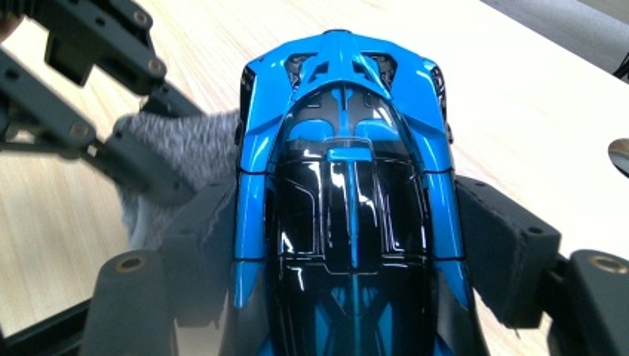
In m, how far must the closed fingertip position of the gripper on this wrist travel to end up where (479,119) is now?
0.22

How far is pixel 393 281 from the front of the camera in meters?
0.08

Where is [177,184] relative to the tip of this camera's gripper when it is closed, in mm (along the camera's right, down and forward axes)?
(-61, -4, 11)

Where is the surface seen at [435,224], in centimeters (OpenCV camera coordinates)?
(3.0, 1.2, 8.0)

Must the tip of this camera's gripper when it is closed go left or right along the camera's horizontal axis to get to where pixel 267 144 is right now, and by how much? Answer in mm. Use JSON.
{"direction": "left", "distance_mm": 21}

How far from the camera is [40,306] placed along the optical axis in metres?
0.19

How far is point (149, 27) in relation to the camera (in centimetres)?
13.6

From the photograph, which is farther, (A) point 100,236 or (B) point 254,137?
(A) point 100,236

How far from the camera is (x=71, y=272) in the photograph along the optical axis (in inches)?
7.79

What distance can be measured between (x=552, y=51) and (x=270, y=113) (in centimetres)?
36.9

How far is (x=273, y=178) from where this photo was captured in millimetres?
82

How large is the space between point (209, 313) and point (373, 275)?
37 mm

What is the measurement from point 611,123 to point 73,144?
380 mm

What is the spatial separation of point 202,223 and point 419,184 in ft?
0.17

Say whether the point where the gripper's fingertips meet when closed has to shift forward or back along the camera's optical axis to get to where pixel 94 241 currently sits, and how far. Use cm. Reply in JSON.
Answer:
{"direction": "forward", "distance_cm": 9.7}

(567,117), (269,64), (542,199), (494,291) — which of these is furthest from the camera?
(567,117)

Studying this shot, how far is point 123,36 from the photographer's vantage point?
12.6 cm

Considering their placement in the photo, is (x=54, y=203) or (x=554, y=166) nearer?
(x=54, y=203)

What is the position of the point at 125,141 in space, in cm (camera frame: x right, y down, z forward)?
(-6.8, -1.3, 11.5)

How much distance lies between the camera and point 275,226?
8.0cm

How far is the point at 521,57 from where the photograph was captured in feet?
1.05

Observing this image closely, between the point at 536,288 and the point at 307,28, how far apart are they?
32.6cm

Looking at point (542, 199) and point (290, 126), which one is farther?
point (542, 199)

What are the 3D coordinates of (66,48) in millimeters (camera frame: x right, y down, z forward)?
(-103, -54, 133)

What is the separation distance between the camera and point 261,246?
7.9cm

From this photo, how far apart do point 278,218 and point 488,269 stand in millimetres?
51

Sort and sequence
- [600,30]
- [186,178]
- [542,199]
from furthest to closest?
[600,30]
[542,199]
[186,178]
